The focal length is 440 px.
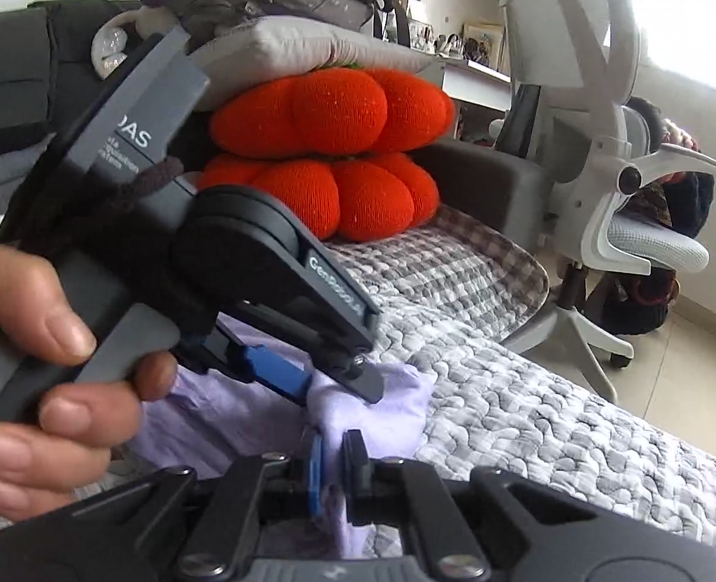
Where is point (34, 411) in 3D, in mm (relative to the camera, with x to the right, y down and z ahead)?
(-94, 33, 100)

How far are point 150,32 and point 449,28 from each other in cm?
155.1

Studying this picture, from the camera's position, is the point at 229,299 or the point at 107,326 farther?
the point at 229,299

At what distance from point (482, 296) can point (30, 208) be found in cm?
59.8

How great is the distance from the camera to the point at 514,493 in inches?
3.07

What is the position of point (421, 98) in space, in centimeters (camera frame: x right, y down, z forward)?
(9.0, -26.8, 57.0)

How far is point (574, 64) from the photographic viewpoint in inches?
29.18

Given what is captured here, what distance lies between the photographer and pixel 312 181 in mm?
570

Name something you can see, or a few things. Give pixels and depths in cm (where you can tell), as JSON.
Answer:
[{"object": "orange pumpkin-shaped cushion", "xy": [329, 145], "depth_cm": 57.8}, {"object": "white office chair", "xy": [596, 175], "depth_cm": 73.4}, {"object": "lilac garment", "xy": [388, 412]}]

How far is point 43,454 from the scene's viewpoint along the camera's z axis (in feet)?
0.299

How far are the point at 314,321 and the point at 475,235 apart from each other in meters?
0.604

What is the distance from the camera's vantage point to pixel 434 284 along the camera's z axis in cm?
57.9

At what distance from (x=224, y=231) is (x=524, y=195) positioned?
26.77 inches

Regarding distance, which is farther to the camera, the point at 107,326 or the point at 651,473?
the point at 651,473

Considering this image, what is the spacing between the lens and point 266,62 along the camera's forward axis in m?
0.520

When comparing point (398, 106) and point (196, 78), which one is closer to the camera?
point (196, 78)

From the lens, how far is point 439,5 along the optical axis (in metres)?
1.645

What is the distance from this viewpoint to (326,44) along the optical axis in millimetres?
575
